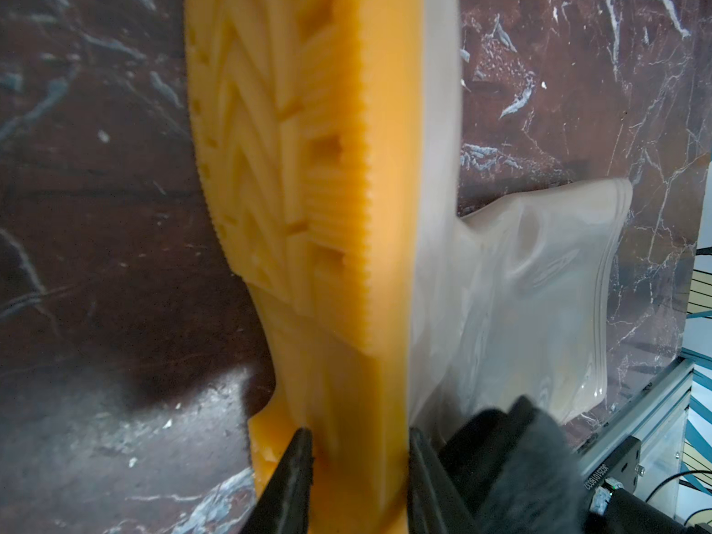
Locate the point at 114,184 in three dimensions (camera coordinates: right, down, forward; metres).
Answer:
(-0.076, -0.024, 0.096)

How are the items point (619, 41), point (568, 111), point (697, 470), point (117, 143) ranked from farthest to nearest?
point (697, 470)
point (619, 41)
point (568, 111)
point (117, 143)

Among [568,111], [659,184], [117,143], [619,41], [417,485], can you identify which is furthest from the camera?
[659,184]

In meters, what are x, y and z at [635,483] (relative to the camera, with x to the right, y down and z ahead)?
(0.338, 0.246, 0.369)

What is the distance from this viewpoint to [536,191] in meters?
0.20

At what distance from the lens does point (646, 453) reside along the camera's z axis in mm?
400

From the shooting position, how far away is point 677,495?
0.52 m

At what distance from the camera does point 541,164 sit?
8.14 inches

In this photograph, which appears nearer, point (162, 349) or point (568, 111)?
point (162, 349)

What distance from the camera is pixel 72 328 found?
9.6 centimetres

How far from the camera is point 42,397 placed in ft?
0.31

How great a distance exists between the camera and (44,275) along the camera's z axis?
9.1 centimetres

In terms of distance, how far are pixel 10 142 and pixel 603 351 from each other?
0.41 metres

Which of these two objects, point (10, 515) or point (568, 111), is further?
point (568, 111)

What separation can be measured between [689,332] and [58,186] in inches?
28.44

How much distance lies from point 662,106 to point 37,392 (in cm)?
47.2

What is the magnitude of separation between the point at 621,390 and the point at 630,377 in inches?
0.87

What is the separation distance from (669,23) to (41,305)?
47.2 centimetres

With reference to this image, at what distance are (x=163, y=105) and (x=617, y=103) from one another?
320 millimetres

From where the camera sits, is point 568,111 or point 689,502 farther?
point 689,502

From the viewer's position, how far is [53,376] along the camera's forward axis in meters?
0.10

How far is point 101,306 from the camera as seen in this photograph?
99 mm

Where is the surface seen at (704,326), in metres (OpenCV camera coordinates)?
(0.522, 0.083, 0.455)
